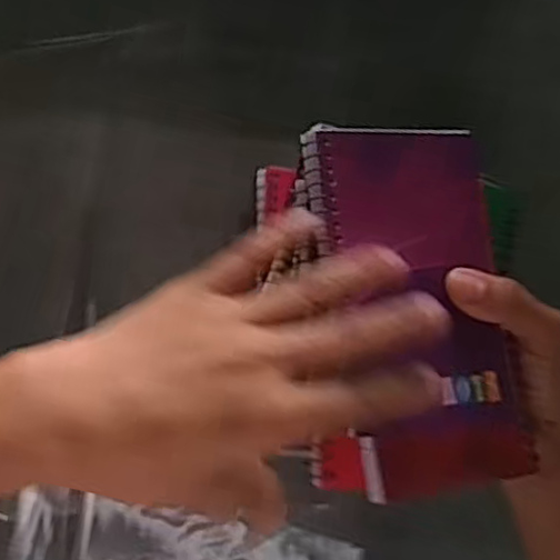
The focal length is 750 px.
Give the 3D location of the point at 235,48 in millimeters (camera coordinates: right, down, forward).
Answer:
(-29, -151, 474)

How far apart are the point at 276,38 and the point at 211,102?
62mm

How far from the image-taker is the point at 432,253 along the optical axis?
1.137 feet

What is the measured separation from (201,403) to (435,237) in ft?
0.459

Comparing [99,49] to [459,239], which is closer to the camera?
[459,239]

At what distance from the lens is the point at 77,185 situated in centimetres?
44.3

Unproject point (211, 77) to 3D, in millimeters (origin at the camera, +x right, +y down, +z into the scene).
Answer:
(-44, -131, 469)

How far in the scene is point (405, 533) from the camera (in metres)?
0.451

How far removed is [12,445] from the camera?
0.842 ft

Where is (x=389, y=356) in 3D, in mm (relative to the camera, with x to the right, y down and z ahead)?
(39, 27, 301)

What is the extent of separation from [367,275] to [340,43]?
23.4 centimetres

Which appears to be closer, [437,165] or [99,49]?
[437,165]

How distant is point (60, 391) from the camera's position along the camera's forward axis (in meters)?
0.260

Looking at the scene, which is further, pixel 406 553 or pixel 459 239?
pixel 406 553

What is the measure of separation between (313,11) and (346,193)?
0.644 feet

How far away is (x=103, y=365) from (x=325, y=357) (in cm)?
8.0

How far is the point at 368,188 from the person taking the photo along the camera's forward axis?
13.53 inches

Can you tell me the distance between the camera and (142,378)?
10.49 inches

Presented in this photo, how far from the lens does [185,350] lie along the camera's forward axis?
0.900ft

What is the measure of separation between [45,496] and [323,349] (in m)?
0.229

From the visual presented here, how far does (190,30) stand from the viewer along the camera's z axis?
0.465 meters
